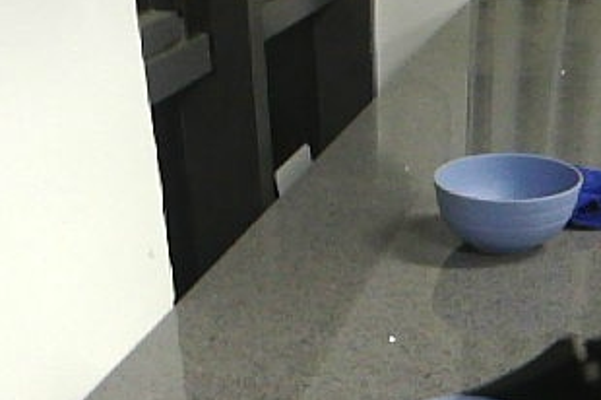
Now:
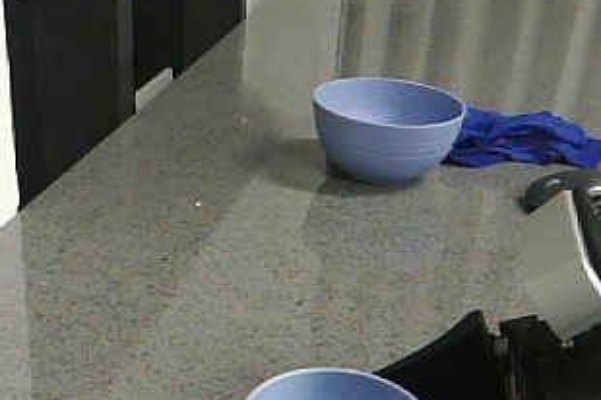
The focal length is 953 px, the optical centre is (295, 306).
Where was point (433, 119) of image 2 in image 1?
[550, 190]
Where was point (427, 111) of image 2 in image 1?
[544, 183]
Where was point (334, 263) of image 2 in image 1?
[460, 334]
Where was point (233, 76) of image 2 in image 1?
[363, 159]
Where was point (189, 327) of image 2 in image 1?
out of view
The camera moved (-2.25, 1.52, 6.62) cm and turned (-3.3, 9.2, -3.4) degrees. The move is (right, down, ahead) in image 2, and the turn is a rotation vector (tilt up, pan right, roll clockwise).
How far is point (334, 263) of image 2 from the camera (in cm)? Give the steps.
Same point in image 1: (460, 334)
Lens distortion: small
With the camera's turn undone = (460, 334) rotated by (3.3, -9.2, 3.4) degrees = (305, 284)
Shift in x = 305 − 334 = -29 px
Pixels from centre = 305 − 295 = 10 px
Depth = (focal length × move right − pixels from centre × move ahead) / shift = (953 × (-2.25) − 10 × 6.62) / (-29) = (-2144.25 − 66.2) / (-29) = -2210.45 / (-29) = 76.2 cm
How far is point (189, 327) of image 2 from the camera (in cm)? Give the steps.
Same point in image 1: out of view, so can't triangulate
Depth ≈ 65.2 cm
